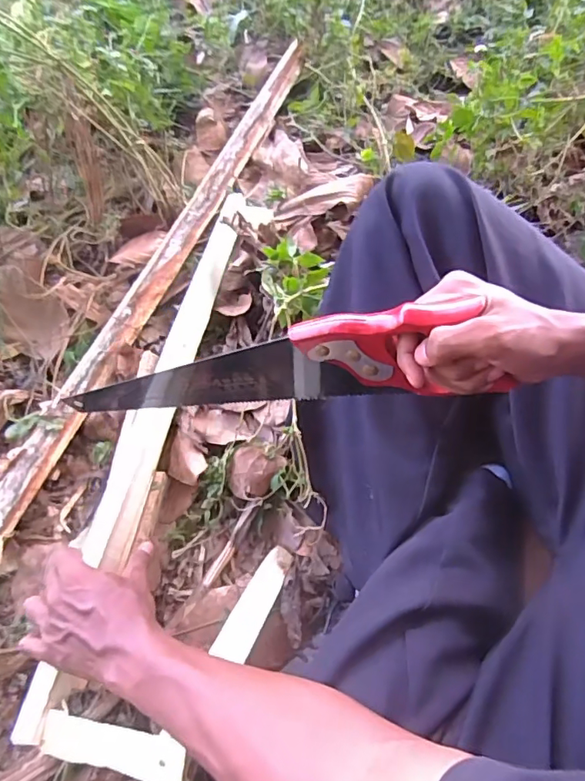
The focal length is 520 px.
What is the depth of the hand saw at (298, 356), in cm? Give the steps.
Endpoints: (68, 403), (437, 385)
Actual size ≈ 30.9 cm
Size in pixels = sqrt((437 - 68)^2 + (403 - 385)^2) = 369 px
Depth = focal length * actual size / size in pixels = 520 * 30.9 / 369 = 43.5 cm
